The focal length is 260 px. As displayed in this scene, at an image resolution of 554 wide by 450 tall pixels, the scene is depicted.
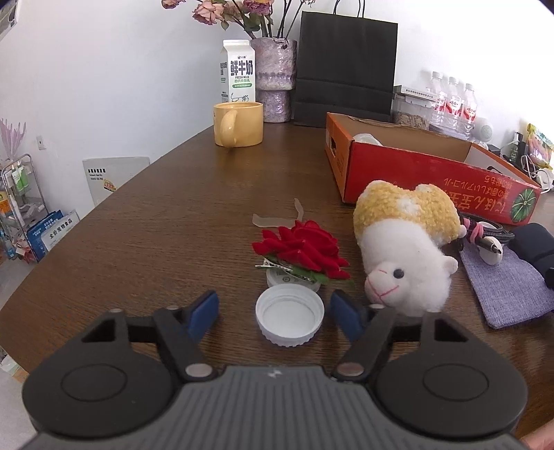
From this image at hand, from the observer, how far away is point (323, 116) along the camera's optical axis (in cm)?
62.2

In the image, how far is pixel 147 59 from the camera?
0.670 m

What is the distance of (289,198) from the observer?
0.970 ft

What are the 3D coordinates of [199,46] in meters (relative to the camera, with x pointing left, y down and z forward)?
(0.240, -0.586, 0.639)

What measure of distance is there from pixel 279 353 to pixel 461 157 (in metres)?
0.533

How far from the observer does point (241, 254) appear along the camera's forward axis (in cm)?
21.2

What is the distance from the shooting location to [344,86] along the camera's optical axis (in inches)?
22.44

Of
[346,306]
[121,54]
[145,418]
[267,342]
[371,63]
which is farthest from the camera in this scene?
[121,54]

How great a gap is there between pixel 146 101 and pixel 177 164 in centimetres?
60.5

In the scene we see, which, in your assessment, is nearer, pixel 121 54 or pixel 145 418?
pixel 145 418

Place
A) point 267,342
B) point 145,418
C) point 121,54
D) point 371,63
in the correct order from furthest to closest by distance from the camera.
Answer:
point 121,54, point 371,63, point 267,342, point 145,418

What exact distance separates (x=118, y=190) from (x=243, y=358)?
295 millimetres

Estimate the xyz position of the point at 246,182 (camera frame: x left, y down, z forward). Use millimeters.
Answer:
(37, -62, 327)

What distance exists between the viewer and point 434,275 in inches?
5.30

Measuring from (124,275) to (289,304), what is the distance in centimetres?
13.6

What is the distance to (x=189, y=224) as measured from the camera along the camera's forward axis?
0.247m

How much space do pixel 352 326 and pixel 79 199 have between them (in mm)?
1467

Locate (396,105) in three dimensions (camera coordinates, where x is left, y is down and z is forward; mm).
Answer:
(-323, -337, 579)

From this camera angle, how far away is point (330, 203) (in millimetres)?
287

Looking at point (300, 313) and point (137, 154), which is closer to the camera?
point (300, 313)

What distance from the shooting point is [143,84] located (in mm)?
726

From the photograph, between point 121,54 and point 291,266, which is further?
point 121,54

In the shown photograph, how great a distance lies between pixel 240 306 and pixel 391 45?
2.234ft
